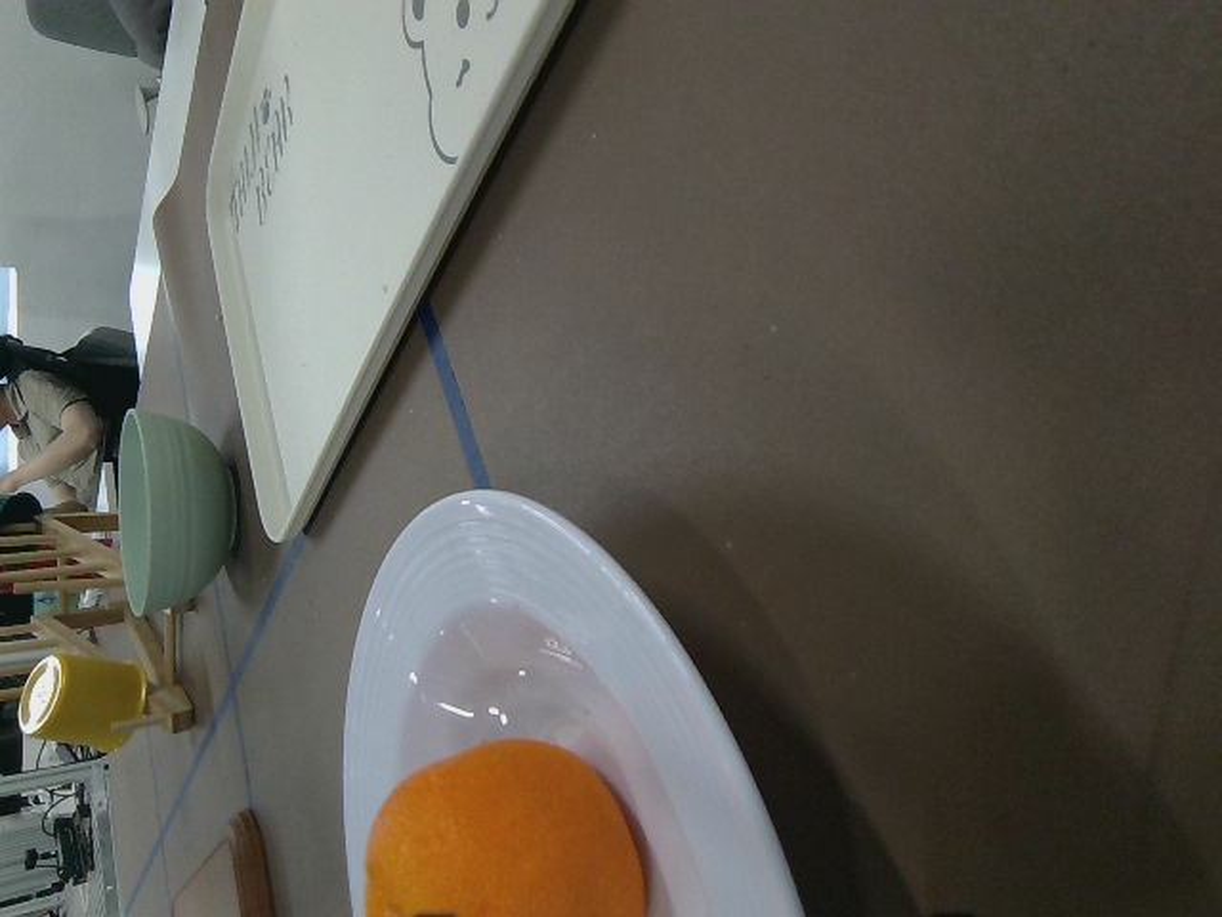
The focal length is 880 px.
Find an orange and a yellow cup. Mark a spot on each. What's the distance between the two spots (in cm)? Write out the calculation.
Orange: at (506, 830), depth ≈ 20.2 cm
Yellow cup: at (79, 696), depth ≈ 69.1 cm
Difference in the image plane ≈ 40.8 cm
Depth difference = 69.1 − 20.2 = 48.9 cm
Total distance = √(difference in the image plane² + depth difference²) = √(40.8² + 48.9²) = 63.7 cm
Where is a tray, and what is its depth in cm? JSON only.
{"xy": [367, 113], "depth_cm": 36.3}
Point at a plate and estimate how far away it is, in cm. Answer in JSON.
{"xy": [503, 625], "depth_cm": 23.6}
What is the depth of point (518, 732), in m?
0.25
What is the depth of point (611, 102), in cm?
23.1
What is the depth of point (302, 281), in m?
0.44
